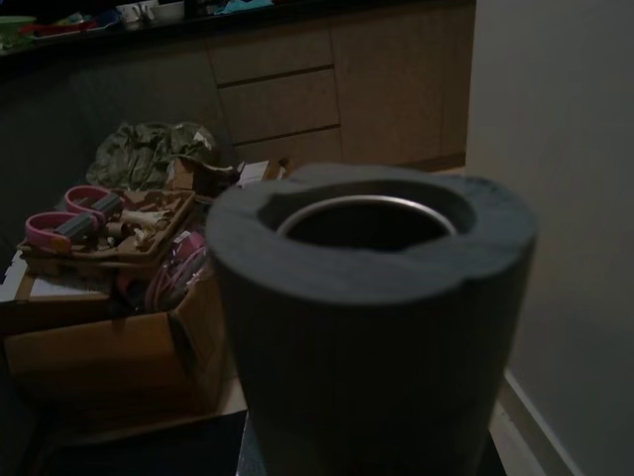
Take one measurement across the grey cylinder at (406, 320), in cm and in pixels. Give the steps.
Real size ~ 4.5 cm
Edges: (227, 320), (515, 320)
Size in pixels = 515 - 227 = 288 px
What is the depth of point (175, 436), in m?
0.896
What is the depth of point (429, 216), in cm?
7.6
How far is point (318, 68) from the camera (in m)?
1.431
